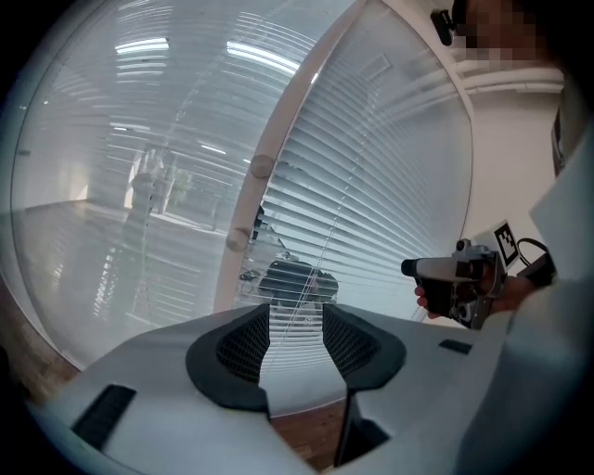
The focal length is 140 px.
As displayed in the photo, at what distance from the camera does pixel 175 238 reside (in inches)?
7.40

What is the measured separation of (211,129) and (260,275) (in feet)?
0.861

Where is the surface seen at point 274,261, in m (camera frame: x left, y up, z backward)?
(0.045, -0.046, -0.264)

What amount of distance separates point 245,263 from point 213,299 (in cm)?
8.7

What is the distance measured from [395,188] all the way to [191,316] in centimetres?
55.2

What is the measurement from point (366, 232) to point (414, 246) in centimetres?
25.5

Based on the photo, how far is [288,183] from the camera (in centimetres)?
23.7

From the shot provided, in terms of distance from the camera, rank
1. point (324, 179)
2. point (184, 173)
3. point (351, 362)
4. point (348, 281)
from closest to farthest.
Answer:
1. point (351, 362)
2. point (184, 173)
3. point (324, 179)
4. point (348, 281)

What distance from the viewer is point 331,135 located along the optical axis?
23.7 centimetres

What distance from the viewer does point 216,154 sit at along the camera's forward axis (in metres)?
0.182

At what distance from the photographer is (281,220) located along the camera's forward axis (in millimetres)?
249

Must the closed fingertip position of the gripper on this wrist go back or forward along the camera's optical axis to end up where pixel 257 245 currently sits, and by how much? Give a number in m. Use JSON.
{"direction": "forward", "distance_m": 0.133}

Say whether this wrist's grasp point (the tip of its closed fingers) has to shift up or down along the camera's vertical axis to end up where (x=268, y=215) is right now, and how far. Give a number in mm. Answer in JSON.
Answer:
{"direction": "up", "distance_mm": 91}

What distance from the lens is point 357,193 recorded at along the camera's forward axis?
288mm

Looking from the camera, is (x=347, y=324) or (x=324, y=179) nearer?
(x=347, y=324)

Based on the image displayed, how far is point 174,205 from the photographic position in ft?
0.581

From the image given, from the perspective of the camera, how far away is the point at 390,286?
40.9 cm

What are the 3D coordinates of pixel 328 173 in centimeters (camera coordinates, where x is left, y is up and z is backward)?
(-5.9, 12.4, -25.7)

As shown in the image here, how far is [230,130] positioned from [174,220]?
0.545 feet

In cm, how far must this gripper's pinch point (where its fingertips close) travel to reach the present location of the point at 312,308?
24.5

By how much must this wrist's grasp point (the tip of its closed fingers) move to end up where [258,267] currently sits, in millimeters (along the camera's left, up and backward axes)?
(82, -3, -145)

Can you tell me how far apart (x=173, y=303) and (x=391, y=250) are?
540mm

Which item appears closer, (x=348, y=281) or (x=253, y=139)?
(x=253, y=139)

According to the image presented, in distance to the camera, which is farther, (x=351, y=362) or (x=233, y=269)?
(x=233, y=269)

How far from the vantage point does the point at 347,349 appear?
0.065 m

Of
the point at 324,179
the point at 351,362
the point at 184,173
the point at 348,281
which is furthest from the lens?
the point at 348,281

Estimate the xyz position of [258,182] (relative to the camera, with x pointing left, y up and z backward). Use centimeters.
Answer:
(5.4, 7.6, -18.2)
